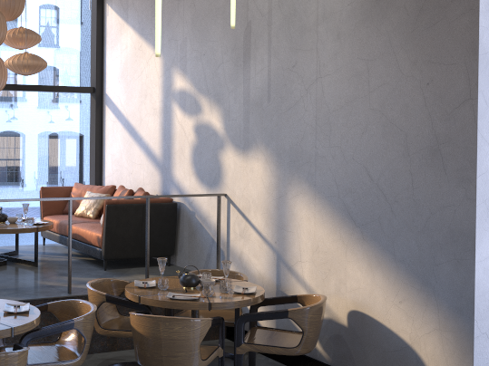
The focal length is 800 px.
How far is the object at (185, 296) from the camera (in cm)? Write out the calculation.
Endpoints: (166, 295), (200, 298)
True size ≈ 25.2 cm
Apparent size = √((200 - 166)² + (298 - 295)²) = 34 px
Depth = focal length × true size / apparent size = 800 × 25.2 / 34 = 592.9 cm
